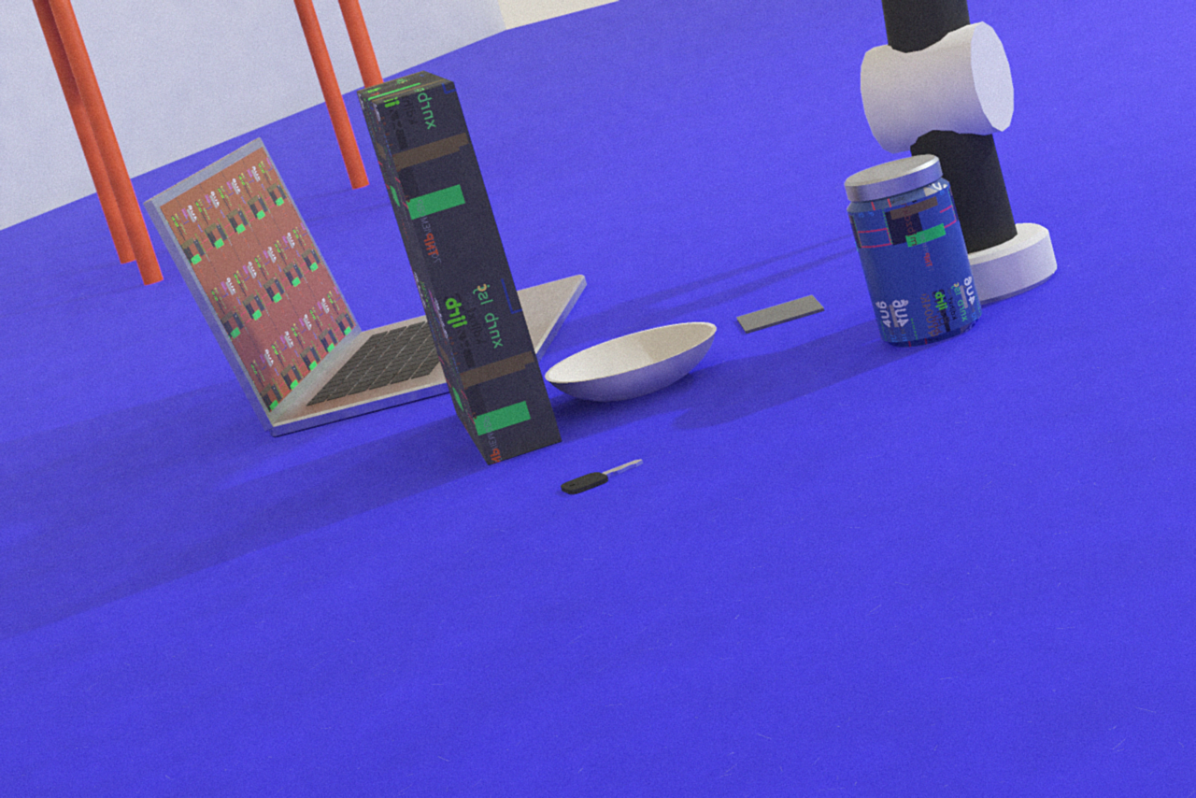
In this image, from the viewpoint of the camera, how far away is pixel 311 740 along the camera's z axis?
3.930ft

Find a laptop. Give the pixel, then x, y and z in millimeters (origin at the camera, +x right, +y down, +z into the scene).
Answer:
(301, 304), at (-272, -87, 2175)

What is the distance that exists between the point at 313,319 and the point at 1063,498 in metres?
1.093

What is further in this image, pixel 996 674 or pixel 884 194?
pixel 884 194

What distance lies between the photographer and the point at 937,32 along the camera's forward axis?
1692mm

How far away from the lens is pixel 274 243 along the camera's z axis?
217.7cm

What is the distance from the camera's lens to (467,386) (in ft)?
5.422

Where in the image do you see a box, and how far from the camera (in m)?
[459, 263], 1.637 m

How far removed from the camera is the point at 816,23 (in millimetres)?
4221

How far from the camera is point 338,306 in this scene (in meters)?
2.274

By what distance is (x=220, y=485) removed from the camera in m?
1.861

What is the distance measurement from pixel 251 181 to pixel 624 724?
1.202 metres

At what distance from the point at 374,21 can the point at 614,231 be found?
387.6 cm

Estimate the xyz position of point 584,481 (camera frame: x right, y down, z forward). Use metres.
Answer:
(-0.009, 0.053, 1.531)

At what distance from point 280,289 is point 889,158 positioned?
70.4cm

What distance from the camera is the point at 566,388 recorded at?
173.0cm

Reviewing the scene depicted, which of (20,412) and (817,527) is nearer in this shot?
(817,527)

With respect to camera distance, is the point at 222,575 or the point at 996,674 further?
the point at 222,575

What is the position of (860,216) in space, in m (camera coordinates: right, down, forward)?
(0.180, -0.125, 1.630)
